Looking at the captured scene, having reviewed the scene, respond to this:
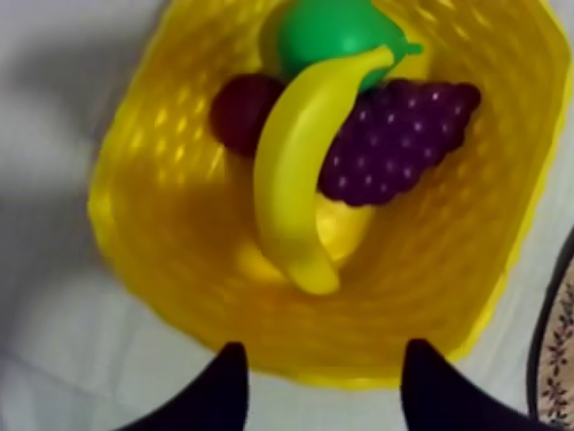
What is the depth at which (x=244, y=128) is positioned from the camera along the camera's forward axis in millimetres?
241

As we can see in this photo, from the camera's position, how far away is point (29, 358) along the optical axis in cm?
29.6

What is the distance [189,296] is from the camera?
211mm

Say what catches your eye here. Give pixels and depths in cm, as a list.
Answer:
- basket (143, 269): 19.5 cm
- banana (290, 172): 21.6 cm

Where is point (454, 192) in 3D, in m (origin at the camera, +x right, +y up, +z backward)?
(0.095, 0.014, -0.241)

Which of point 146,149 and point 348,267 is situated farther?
point 348,267

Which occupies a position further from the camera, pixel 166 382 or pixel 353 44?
pixel 166 382

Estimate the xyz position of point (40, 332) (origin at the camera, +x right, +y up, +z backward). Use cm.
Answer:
(-19.0, -8.9, -29.4)

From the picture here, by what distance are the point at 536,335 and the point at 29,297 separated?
0.396 metres

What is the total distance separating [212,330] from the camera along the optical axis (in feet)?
0.654

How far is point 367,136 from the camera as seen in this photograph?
24.1 cm

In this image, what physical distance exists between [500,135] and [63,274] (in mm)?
301

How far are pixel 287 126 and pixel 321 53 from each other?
0.048m

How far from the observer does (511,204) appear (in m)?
0.194

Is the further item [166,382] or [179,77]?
[166,382]

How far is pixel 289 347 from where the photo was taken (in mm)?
207

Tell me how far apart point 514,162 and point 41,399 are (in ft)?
1.227

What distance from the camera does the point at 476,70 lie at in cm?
24.5
